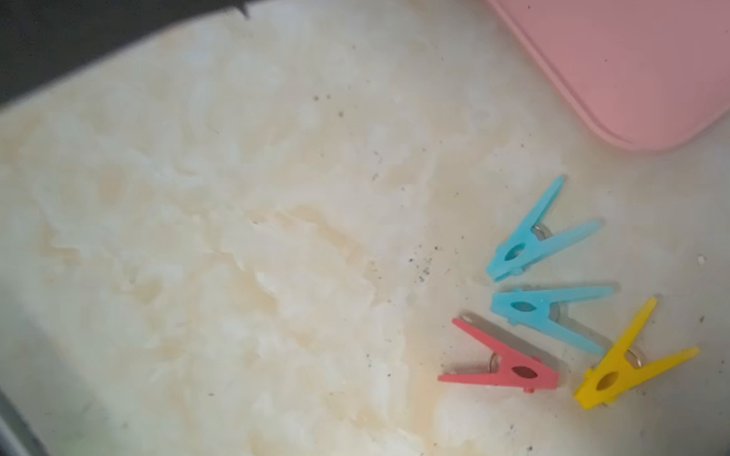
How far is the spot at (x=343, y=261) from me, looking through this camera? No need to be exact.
approximately 9in
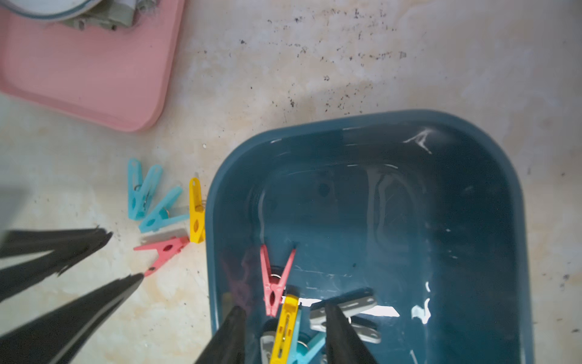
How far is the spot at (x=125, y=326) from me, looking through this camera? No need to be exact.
approximately 9in
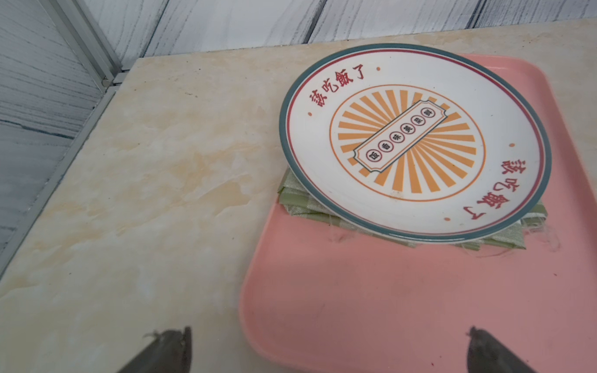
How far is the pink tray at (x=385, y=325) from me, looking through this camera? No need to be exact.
approximately 7in
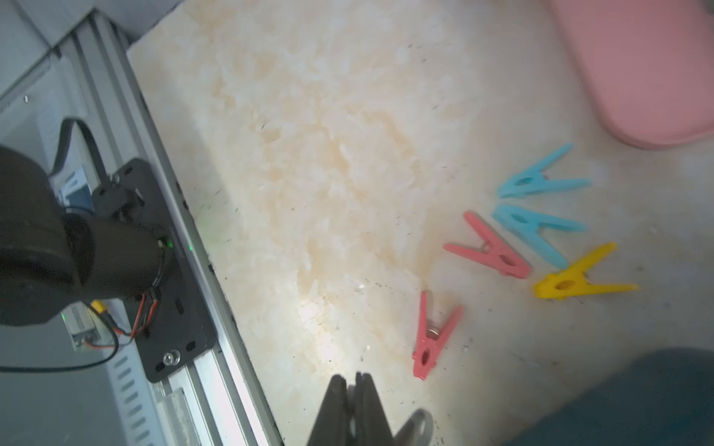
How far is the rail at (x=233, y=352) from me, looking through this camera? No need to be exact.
approximately 8in
